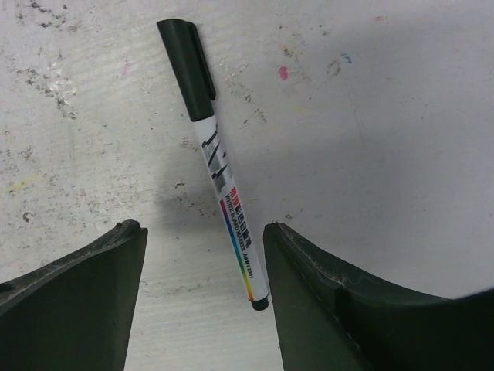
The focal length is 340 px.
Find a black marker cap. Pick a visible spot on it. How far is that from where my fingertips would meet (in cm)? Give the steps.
Where the fingertips would meet: pixel (203, 226), depth ≈ 14.9 cm
Black marker cap: pixel (179, 34), depth ≈ 13.3 cm
Forward = object depth - fingertip depth = 13.3 - 14.9 = -1.6 cm
Right of the fingertips ≈ -0.9 cm
Down from the fingertips ≈ -7.8 cm
Straight-line distance = √(forward² + right² + down²) = √((-1.6)² + (-0.9)² + (-7.8)²) = 8.0 cm
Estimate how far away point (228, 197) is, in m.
0.154
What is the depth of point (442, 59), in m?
0.133
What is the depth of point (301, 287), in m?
0.091
